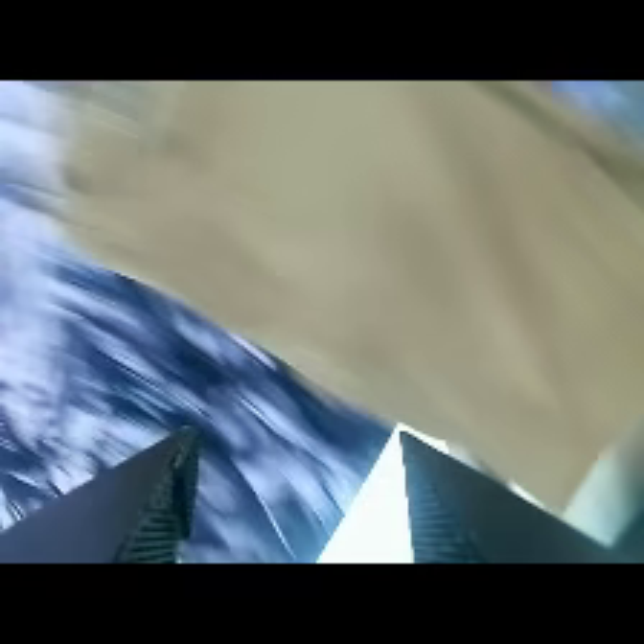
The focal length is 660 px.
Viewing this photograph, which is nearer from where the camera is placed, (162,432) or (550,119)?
(550,119)

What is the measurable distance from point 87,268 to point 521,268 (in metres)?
0.307

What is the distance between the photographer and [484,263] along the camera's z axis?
390 mm

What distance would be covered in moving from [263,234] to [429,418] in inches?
6.41

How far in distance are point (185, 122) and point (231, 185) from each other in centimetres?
5.2

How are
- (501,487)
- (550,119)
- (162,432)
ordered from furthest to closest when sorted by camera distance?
(162,432), (550,119), (501,487)

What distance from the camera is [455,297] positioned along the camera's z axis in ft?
1.317

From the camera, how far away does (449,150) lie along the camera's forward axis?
38.1 cm

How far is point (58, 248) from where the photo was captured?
19.69 inches

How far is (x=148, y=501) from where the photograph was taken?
0.483 feet

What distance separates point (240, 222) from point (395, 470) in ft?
0.645

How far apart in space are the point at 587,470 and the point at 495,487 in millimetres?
284

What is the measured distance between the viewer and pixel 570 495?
406 millimetres

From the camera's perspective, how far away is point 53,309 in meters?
0.520

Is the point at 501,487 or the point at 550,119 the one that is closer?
the point at 501,487

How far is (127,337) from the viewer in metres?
0.500

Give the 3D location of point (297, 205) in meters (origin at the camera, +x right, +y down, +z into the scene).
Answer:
(0.011, -0.097, 0.422)

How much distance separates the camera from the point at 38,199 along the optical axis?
0.495 m

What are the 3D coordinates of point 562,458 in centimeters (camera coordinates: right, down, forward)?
(17.2, 6.2, 40.3)

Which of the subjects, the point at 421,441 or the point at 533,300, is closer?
the point at 421,441

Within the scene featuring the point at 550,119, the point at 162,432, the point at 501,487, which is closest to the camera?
the point at 501,487

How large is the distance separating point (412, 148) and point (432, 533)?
0.281 m

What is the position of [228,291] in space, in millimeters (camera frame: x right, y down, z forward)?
(-36, -45, 457)
